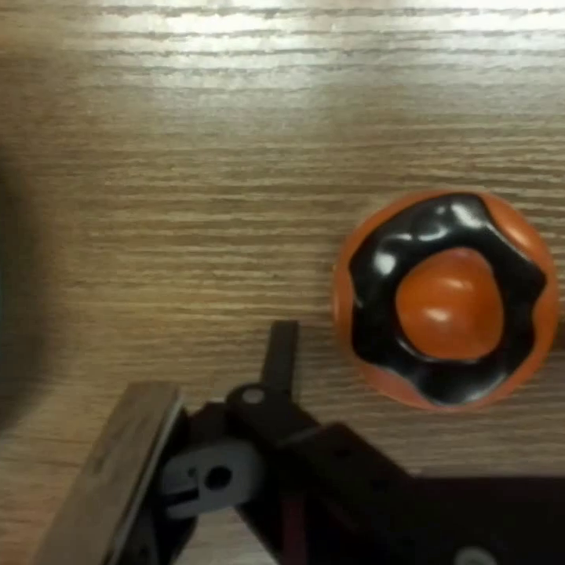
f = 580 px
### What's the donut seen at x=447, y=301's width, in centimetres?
I'd say 6.0 centimetres.

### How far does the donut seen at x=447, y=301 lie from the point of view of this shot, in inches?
Looks like 5.8 inches.

